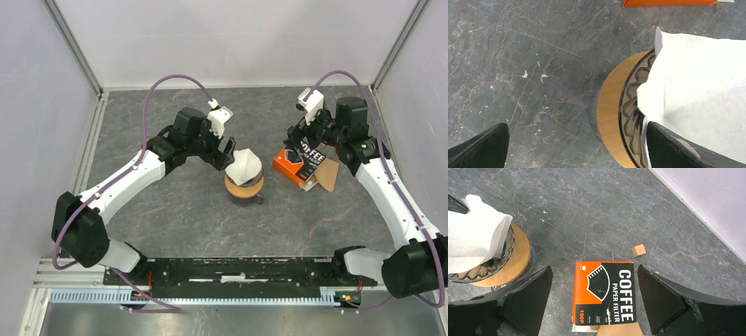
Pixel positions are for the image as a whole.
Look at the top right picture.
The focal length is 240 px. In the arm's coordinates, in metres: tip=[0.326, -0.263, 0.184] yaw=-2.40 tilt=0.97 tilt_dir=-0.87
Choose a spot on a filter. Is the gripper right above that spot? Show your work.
Filter: at (724, 103)
Going straight down, the gripper lands at: (570, 124)
Offset right in the picture ≈ 0.089 m
Offset up in the picture ≈ 0.015 m
Picture right, in the arm's axes = (cos(yaw), sin(yaw)) = (cos(-2.40), sin(-2.40)) = (-0.737, -0.675)
Picture up, in the arm's axes = (-sin(yaw), cos(yaw)) = (0.675, -0.737)
Move = offset right · picture right + offset up · picture up = 0.089 · (-0.737, -0.675) + 0.015 · (0.675, -0.737) = (-0.055, -0.071) m
New position = tip + move = (0.326, -0.263) + (-0.055, -0.071) = (0.271, -0.334) m
Length of the move = √((-0.055)² + (-0.071)²) = 0.090 m
Lined up (within 0.02 m)? 0.090 ≥ 0.02, so no
